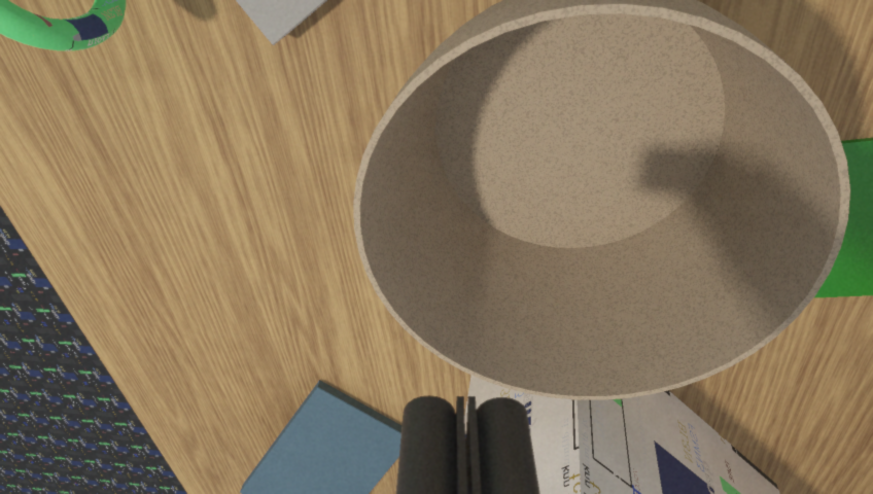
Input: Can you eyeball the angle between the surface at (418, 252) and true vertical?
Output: 7°
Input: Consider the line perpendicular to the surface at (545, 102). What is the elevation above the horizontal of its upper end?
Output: 90°
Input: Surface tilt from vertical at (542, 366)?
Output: 3°
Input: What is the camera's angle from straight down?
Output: 38°
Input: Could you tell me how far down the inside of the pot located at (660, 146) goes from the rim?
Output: 7.9 cm
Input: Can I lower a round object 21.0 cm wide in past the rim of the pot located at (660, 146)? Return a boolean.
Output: false
